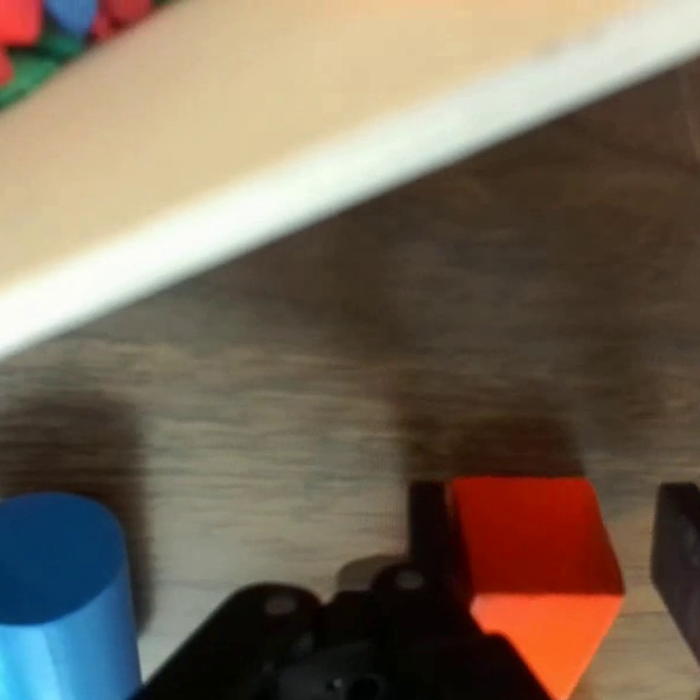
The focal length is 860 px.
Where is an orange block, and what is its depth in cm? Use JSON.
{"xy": [538, 539], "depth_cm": 15.8}
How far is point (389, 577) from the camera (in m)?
0.13
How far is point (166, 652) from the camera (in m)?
0.20
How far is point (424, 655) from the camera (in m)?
0.10
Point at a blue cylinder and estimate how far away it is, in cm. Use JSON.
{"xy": [41, 632], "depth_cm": 14.0}
